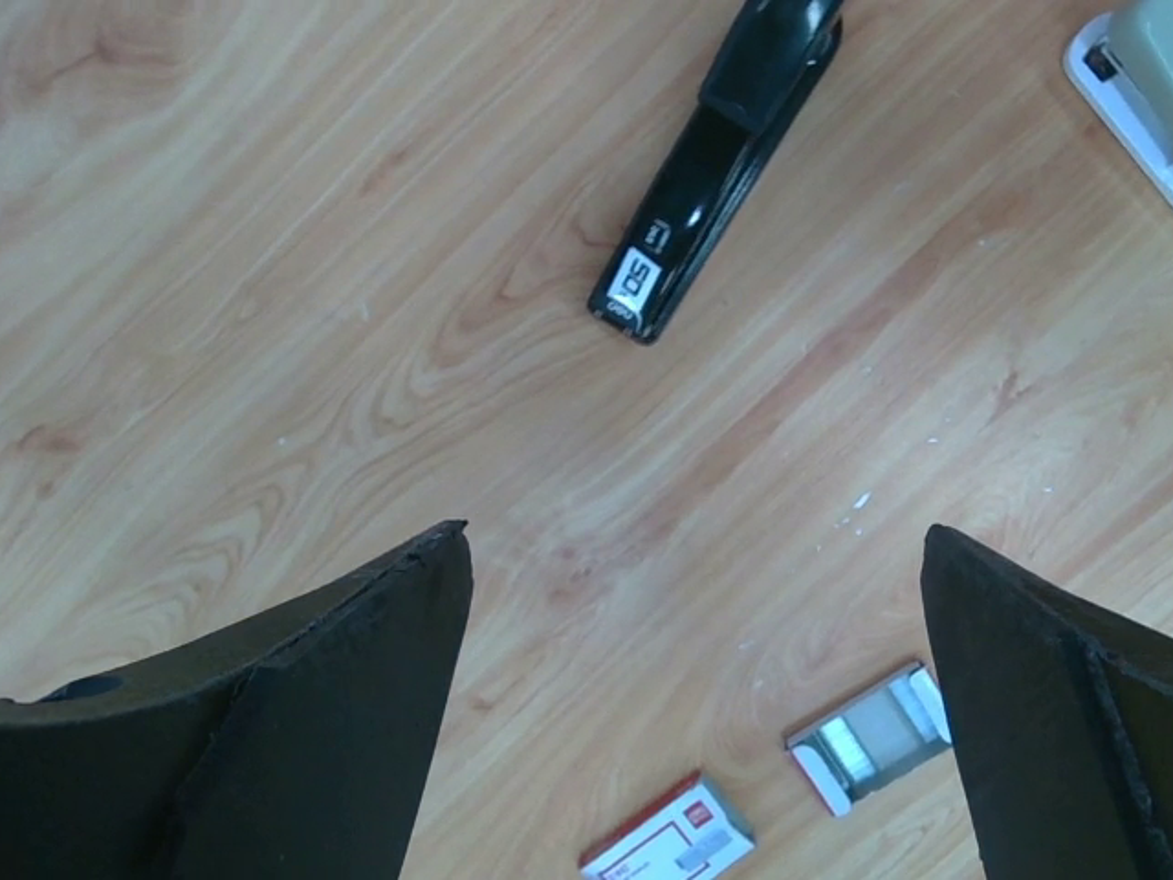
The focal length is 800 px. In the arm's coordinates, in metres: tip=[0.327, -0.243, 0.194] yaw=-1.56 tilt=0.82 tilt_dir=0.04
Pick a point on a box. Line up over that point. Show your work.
Box: pixel (684, 838)
Spot straight below the gripper: (704, 456)
Error right in the image ≈ -0.006 m
Error up in the image ≈ -0.165 m
Image right, in the arm's axes = (cos(yaw), sin(yaw)) = (cos(-1.56), sin(-1.56)) = (0.011, -1.000)
Image up, in the arm's axes = (-sin(yaw), cos(yaw)) = (1.000, 0.011)
Move = error right · image right + error up · image up = -0.006 · (0.011, -1.000) + (-0.165) · (1.000, 0.011) = (-0.165, 0.004) m
Goal = tip + move = (0.327, -0.243) + (-0.165, 0.004) = (0.162, -0.239) m
Length of the move = √((-0.165)² + 0.004²) = 0.165 m
Lined up before moving (within 0.02 m)? 0.165 ≥ 0.02, so no
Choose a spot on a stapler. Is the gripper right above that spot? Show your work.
Stapler: pixel (1159, 65)
Spot straight below the gripper: (704, 456)
Error right in the image ≈ 0.153 m
Error up in the image ≈ 0.141 m
Image right, in the arm's axes = (cos(yaw), sin(yaw)) = (cos(-1.56), sin(-1.56)) = (0.011, -1.000)
Image up, in the arm's axes = (-sin(yaw), cos(yaw)) = (1.000, 0.011)
Move = error right · image right + error up · image up = 0.153 · (0.011, -1.000) + 0.141 · (1.000, 0.011) = (0.143, -0.151) m
Goal = tip + move = (0.327, -0.243) + (0.143, -0.151) = (0.470, -0.394) m
Length of the move = √(0.143² + (-0.151)²) = 0.208 m
Lined up (within 0.02 m)? 0.208 ≥ 0.02, so no
